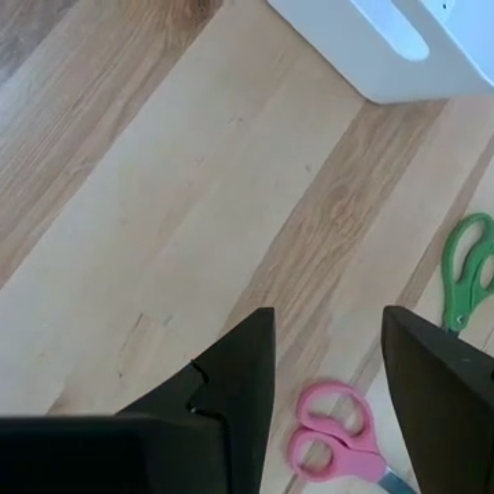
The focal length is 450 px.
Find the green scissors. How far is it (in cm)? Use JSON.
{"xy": [467, 292], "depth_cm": 29.4}
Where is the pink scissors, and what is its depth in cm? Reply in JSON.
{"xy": [357, 460], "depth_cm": 26.7}
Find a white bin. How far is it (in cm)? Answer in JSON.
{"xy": [384, 45], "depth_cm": 19.1}
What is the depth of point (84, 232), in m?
0.190
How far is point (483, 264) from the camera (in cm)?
29.8
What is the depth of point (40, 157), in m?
0.180
